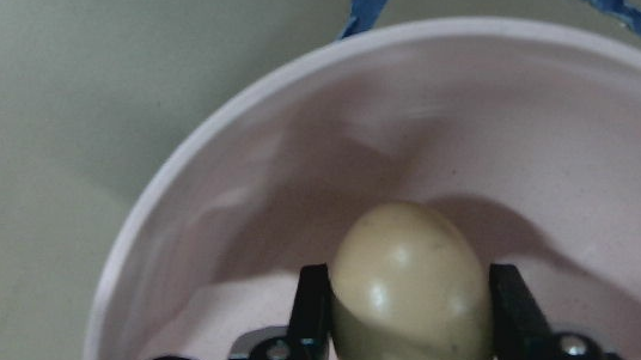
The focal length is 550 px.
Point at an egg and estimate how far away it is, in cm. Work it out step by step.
Pixel: (410, 284)
Edges: (334, 294), (488, 294)
Span in pixels = 488 - 334 = 154 px
Real span ~ 3.7 cm
Distance = focal length * real span / span in pixels = 550 * 3.7 / 154 = 13.2 cm
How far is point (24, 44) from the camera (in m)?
0.167
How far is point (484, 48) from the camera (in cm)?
15.6
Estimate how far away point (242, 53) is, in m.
0.168
